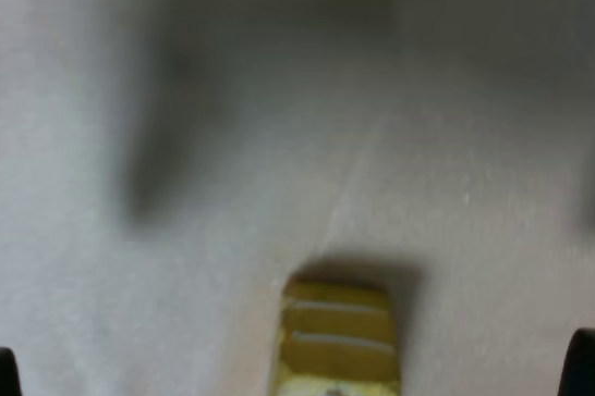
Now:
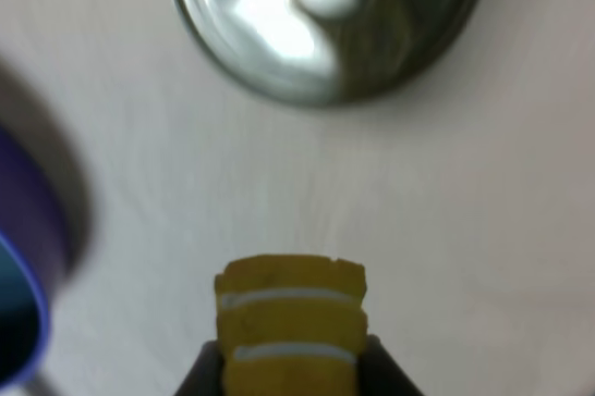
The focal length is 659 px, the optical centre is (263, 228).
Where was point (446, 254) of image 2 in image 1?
[551, 226]
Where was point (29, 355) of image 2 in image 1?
out of view
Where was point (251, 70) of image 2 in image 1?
out of view
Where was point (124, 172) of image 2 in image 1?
[26, 16]
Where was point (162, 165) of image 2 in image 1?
[95, 7]
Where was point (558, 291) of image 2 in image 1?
out of view
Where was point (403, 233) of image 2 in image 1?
[490, 181]
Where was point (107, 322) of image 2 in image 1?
out of view
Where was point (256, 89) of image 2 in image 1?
out of view
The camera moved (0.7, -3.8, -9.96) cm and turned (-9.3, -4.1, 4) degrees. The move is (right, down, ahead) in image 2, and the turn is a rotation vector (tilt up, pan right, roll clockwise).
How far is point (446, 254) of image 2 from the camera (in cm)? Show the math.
Same point in image 1: (551, 226)
Lens distortion: small
With the camera's turn undone = (551, 226) rotated by (9.3, 4.1, -4) degrees = (610, 93)
Parallax in x = 610 - 446 = 164 px
Pixels from centre = 610 - 263 = 347 px
Depth = (focal length * move right - pixels from centre * move ahead) / parallax = (659 * 0.7 - 347 * (-9.96)) / 164 = (461.3 - (-3456.12)) / 164 = 3917.42 / 164 = 23.9 cm
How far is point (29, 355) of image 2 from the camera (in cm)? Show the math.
Same point in image 1: out of view, so can't triangulate
Depth by eye ≈ 23.7 cm
